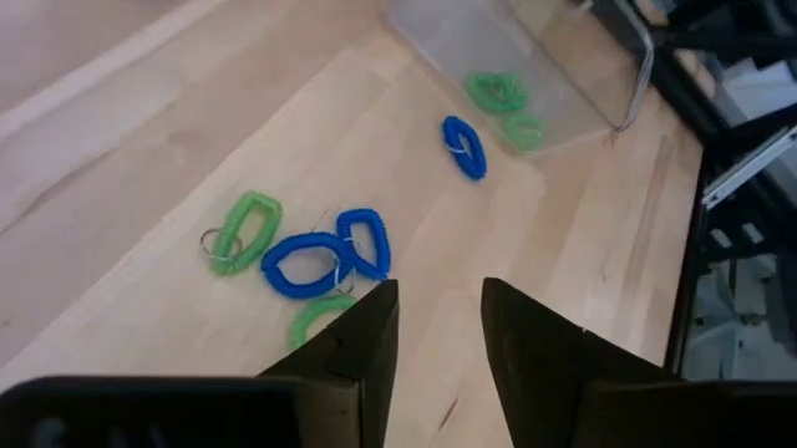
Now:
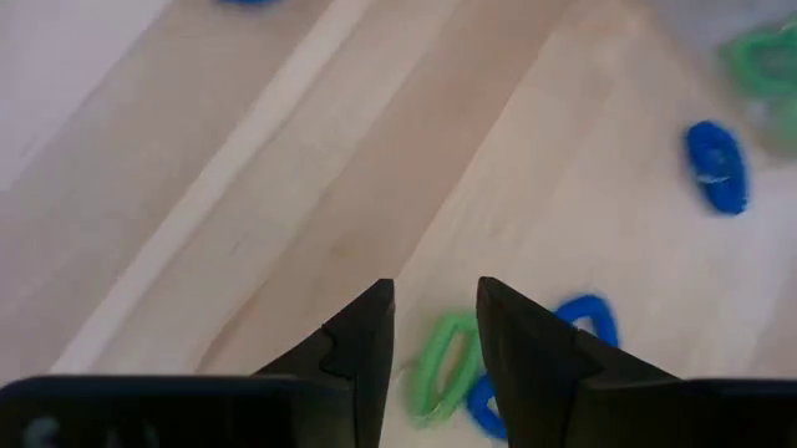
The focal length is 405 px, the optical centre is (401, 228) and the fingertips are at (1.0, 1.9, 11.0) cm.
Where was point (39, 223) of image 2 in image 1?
out of view
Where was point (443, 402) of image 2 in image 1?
[239, 259]
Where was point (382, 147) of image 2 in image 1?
[214, 87]
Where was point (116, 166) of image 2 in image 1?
out of view
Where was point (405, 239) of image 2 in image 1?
[225, 145]
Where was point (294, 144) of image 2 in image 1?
[147, 73]
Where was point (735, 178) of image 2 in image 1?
[474, 153]
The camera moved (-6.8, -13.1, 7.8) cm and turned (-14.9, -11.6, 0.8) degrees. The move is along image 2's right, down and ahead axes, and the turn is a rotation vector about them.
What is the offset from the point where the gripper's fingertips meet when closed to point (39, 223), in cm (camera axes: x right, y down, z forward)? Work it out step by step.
Match in image 1: out of view, so can't triangulate
Depth ≈ 15.0 cm
Right of the camera ≈ -13.6 cm
Down from the camera ≈ -0.2 cm
From the fingertips = (right, down, depth) − fingertips = (-13.6, -0.2, 15.0) − (1.0, 1.9, 11.0) = (-14.6, -2.1, 4.0) cm
Would the fingertips close on that exact spot? no
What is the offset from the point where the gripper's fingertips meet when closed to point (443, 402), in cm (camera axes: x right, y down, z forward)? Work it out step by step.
Match in image 1: (239, 259)
Lens distortion: small
Corrected for the turn = (239, 259) rotated by (14.9, 11.6, -0.8) degrees = (327, 155)
Shift in y = 155 − 402 = -247 px
Pixels from centre = 155 − 228 = -73 px
Depth = (focal length × move down − pixels from centre × move ahead) / shift = (405 × (-13.1) − (-73) × 7.8) / (-247) = (-5305.5 − (-569.4)) / (-247) = -4736.1 / (-247) = 19.2 cm
Right of the camera = (x − centre x) × depth / focal length = (443 − 401) × 19.2 / 405 = 2.0 cm
Down from the camera = (y − centre y) × depth / focal length = (402 − 228) × 19.2 / 405 = 8.2 cm
From the fingertips = (right, down, depth) − fingertips = (2.0, 8.2, 19.2) − (1.0, 1.9, 11.0) = (1.0, 6.3, 8.2) cm
Would the fingertips close on that exact spot? no
